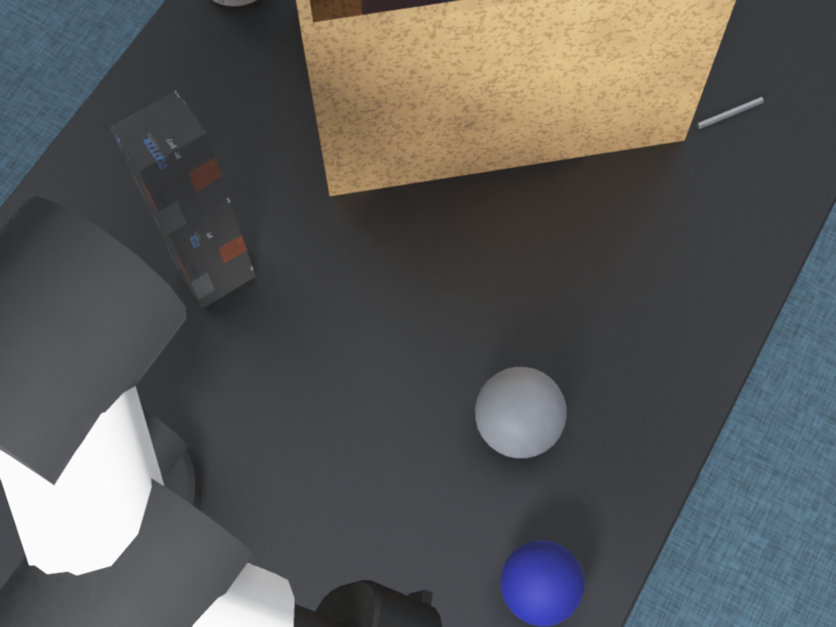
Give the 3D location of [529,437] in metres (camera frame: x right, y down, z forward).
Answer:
(0.079, 0.088, 0.844)

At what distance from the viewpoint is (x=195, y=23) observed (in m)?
1.052

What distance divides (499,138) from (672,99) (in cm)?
13.8

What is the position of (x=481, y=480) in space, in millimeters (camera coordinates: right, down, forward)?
(47, 124, 888)

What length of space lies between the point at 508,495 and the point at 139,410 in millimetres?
447

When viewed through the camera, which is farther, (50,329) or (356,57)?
(356,57)

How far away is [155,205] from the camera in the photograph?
2.578 feet

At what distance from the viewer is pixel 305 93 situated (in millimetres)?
1022

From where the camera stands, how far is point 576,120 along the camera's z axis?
3.080 ft

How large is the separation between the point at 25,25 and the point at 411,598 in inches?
59.81

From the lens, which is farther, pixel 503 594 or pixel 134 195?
pixel 134 195

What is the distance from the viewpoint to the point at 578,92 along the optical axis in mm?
902

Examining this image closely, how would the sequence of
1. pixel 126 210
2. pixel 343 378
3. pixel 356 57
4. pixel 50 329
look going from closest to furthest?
1. pixel 50 329
2. pixel 356 57
3. pixel 343 378
4. pixel 126 210

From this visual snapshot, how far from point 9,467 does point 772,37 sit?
0.798 meters

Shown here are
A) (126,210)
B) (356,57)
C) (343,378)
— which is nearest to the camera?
(356,57)

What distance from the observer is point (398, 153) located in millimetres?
939

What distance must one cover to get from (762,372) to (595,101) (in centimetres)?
79.9

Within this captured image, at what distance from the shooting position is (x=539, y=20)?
2.655ft

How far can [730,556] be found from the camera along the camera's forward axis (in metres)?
1.510

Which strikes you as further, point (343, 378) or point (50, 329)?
point (343, 378)

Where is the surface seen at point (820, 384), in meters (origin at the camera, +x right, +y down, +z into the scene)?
(0.539, 0.095, 1.597)

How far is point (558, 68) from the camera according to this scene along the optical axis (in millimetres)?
867

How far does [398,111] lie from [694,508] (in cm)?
85.0
